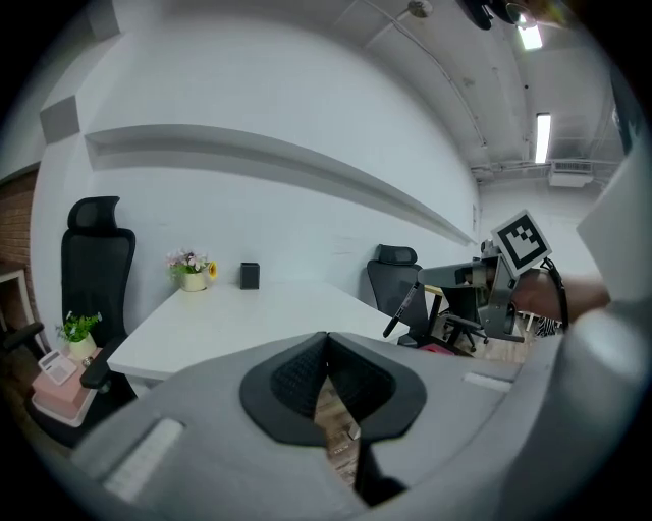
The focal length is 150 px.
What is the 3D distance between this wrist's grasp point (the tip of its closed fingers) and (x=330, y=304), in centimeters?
52.3

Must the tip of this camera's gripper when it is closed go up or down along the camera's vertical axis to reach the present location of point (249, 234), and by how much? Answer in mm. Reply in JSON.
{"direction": "up", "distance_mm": 180}

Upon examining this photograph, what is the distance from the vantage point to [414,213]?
56.61 inches

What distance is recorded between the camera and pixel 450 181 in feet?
5.374

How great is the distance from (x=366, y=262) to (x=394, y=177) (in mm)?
679

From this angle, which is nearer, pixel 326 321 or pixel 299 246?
pixel 326 321

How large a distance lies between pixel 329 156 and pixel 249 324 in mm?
849

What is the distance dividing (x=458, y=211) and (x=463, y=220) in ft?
0.937

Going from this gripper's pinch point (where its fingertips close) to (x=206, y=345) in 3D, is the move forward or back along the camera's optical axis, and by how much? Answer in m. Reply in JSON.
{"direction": "forward", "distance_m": 0.158}

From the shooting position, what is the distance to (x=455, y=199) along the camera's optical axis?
69.01 inches

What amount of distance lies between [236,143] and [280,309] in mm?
820

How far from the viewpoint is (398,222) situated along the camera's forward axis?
1.316 metres

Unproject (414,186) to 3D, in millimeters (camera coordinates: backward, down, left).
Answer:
(-1150, -626, -758)

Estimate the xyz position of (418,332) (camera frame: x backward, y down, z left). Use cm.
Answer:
(-98.1, 54.7, -68.3)

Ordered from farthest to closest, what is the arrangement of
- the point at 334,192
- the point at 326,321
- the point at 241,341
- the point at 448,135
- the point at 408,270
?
the point at 448,135, the point at 408,270, the point at 334,192, the point at 326,321, the point at 241,341

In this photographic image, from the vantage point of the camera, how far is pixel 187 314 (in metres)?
0.361

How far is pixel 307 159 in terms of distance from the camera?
0.773 metres

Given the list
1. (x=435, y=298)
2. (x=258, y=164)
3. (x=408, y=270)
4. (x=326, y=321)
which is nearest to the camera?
(x=326, y=321)

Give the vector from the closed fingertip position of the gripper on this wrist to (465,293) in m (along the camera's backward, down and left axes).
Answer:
(-0.081, 0.001, -0.211)

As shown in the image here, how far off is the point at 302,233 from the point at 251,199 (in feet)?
1.094

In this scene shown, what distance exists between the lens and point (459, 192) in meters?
1.871

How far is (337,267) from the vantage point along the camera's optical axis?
3.384ft

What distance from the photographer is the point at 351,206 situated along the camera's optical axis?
3.380ft

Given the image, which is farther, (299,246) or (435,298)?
(435,298)

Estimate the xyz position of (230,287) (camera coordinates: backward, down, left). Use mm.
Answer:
(-663, 137, 458)

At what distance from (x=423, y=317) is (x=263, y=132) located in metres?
1.505

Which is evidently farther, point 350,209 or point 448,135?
point 448,135
